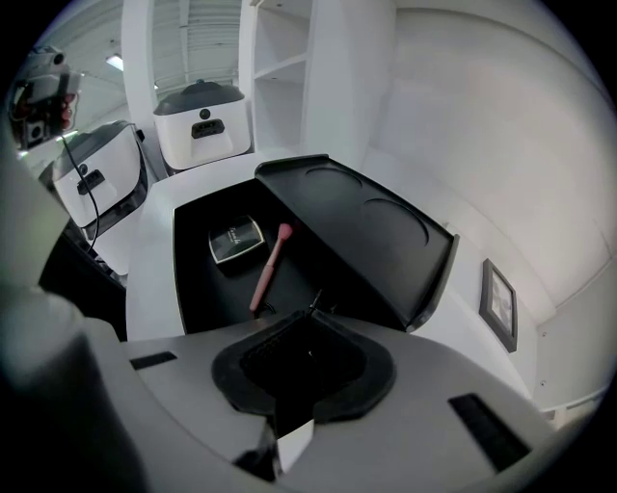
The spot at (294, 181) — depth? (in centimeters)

That's 18.0 centimeters.

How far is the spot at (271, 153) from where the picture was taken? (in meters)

Looks like 0.437 meters.

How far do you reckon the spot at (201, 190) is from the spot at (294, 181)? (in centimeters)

Roughly 24.6 centimeters in a straight line.

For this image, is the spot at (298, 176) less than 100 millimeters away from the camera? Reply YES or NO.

NO

